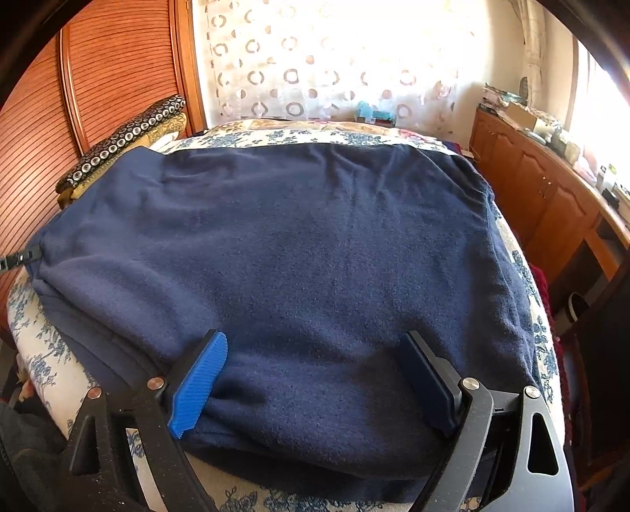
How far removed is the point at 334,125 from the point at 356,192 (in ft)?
3.988

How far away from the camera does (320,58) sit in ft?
4.602

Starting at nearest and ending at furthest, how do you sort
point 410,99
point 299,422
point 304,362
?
point 299,422, point 304,362, point 410,99

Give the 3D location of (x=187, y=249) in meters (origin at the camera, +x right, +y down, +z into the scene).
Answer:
(-0.073, -0.011, 0.129)

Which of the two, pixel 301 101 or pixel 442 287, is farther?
pixel 301 101

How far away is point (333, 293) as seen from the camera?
0.111 meters

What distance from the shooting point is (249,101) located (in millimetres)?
1758

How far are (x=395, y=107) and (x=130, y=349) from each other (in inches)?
83.85

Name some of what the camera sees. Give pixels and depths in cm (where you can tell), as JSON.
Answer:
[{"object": "cluttered wooden sideboard", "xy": [543, 185]}, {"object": "navy fleece garment", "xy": [315, 244], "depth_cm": 12.9}, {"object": "slatted wooden door", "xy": [118, 71]}, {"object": "floral bedspread", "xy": [36, 343]}]

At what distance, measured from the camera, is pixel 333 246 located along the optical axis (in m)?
0.128

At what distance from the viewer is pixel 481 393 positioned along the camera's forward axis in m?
0.057

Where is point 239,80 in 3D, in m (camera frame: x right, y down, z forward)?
(-0.652, -1.649, 1.612)

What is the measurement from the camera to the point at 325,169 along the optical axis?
0.177 metres

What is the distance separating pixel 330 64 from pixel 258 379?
7.014 ft

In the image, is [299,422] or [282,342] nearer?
[299,422]

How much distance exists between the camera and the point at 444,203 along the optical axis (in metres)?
0.152

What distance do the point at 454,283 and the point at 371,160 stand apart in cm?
12.2

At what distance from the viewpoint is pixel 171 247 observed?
5.12 inches
